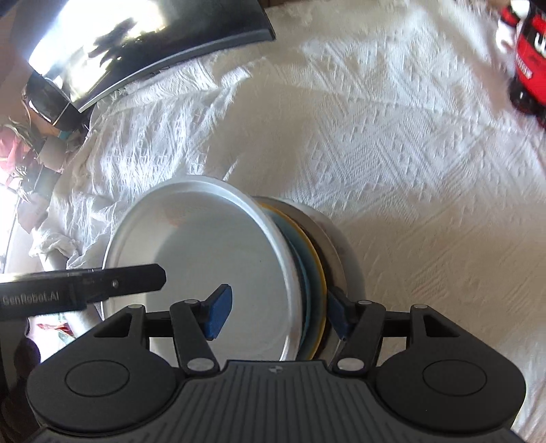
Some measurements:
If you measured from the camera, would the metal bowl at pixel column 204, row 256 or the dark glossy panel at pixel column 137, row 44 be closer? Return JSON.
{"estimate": "metal bowl"}
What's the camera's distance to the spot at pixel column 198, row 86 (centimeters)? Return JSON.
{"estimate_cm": 32.0}
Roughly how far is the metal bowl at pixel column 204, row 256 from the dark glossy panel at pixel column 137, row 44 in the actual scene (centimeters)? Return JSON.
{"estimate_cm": 40.6}
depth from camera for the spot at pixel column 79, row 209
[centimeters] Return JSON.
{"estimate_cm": 46.1}
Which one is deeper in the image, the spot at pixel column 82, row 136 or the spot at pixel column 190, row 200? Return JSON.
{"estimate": "spot at pixel column 82, row 136"}
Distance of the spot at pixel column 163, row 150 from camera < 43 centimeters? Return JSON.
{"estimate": true}
